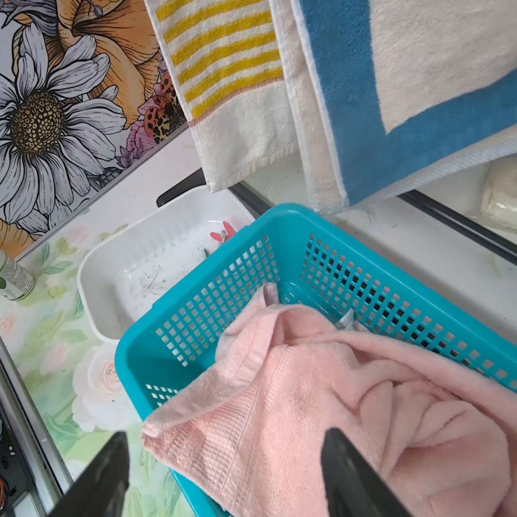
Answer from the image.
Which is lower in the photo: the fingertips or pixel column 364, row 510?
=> pixel column 364, row 510
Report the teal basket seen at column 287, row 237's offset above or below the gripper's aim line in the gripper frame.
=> 56 mm down
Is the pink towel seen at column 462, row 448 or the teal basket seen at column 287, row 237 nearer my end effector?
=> pink towel
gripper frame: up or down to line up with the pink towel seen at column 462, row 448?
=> down
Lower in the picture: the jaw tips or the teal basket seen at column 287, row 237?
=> the jaw tips
